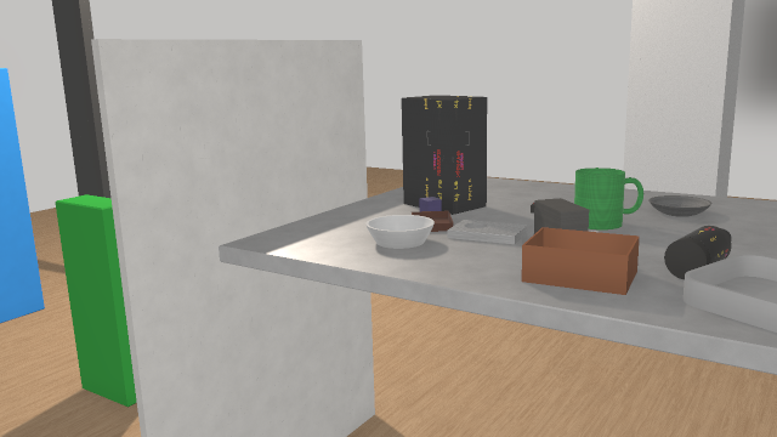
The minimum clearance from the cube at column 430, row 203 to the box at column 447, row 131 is 0.8 centimetres.
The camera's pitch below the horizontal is 14°.
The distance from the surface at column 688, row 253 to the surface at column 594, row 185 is 29.1 centimetres.
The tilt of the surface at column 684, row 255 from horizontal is 90°.
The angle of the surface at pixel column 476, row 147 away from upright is 0°.
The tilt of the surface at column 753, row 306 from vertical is 0°.
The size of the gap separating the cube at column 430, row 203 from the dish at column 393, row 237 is 12.8 centimetres.
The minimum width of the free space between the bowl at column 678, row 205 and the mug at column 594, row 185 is 6.4 centimetres.
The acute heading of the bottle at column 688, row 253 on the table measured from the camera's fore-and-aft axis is 44°.
